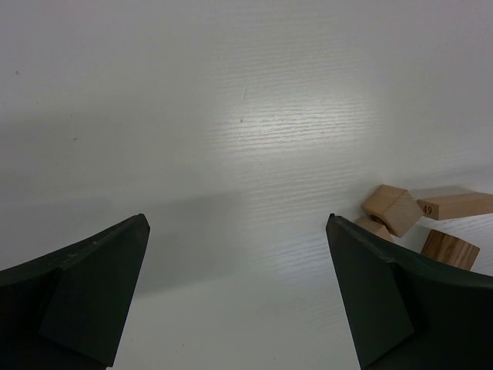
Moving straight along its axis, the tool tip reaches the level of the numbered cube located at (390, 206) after six centimetres.
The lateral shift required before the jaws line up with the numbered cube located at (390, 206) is twelve centimetres right.
